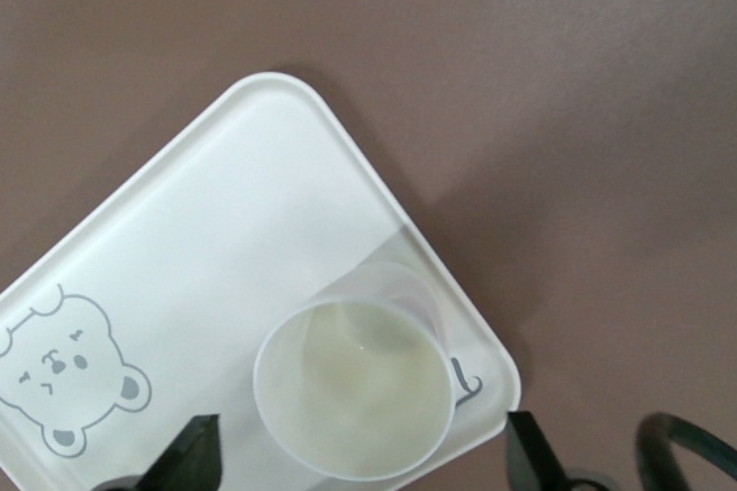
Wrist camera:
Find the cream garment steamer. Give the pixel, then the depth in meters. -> No cream garment steamer visible
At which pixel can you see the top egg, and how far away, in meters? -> Can't see any top egg
